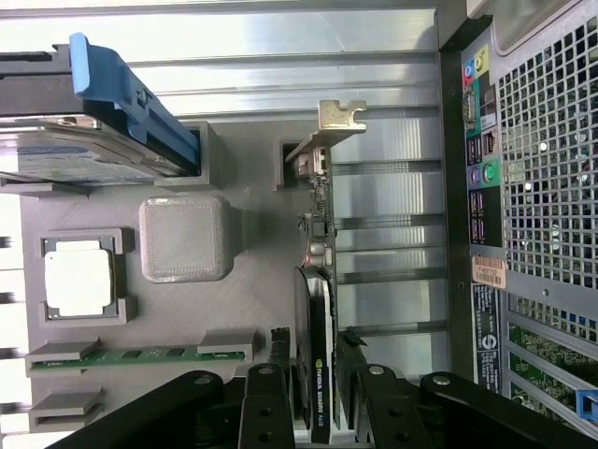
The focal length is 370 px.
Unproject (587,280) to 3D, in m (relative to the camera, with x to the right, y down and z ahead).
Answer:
(0.126, 0.022, 0.159)

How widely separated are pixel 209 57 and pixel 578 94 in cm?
22.5

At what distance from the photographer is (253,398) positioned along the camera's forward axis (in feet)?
0.30

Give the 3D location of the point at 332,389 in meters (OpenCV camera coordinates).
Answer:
(0.013, 0.062, 0.142)

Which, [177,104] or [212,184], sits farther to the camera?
[177,104]

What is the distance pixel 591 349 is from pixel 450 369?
0.372 feet

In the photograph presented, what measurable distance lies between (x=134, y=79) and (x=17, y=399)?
0.874ft

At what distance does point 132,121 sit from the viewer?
0.13 metres

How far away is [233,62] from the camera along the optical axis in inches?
10.49

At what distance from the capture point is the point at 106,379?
25.6 centimetres

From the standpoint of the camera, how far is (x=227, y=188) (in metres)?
0.26

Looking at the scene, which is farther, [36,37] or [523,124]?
[36,37]

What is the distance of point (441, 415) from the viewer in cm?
9.4

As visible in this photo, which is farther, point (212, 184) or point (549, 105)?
point (212, 184)

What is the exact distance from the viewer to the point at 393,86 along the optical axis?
0.27 m

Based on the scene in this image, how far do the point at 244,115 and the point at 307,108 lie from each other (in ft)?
0.15

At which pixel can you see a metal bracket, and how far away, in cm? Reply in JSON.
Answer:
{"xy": [332, 123], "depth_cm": 13.7}

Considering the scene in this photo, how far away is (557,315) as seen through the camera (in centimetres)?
19.3
